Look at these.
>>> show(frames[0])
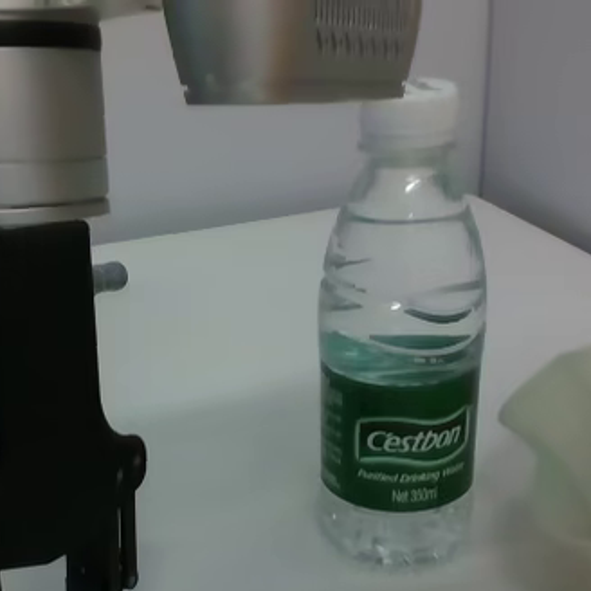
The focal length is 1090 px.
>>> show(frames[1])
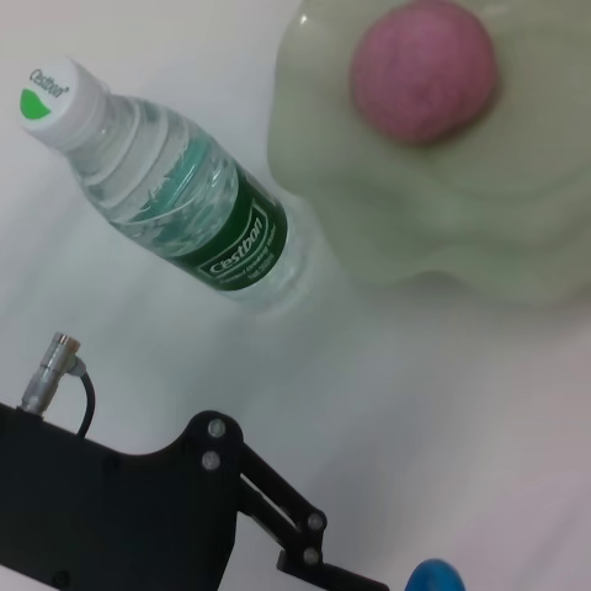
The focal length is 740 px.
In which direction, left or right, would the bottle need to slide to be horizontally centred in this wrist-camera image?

right

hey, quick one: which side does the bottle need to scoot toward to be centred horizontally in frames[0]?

left

